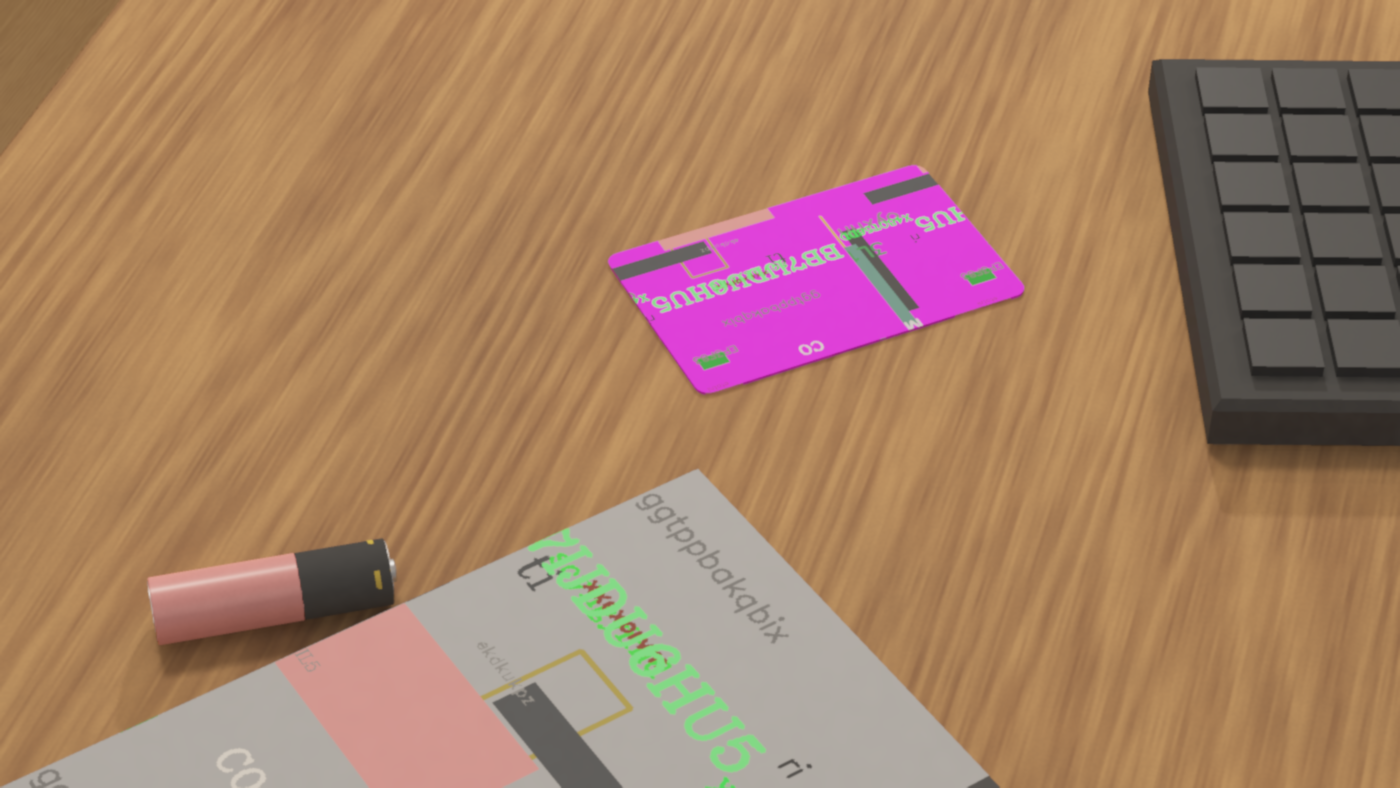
range to the card at <813, 278>: 0.725 m
farther from viewpoint the point at <958, 0> vs the battery at <272, 591>: The point at <958, 0>
the battery at <272, 591> ↔ the card at <813, 278> distance: 0.163 m
depth at the point at <918, 176>: 0.754 m
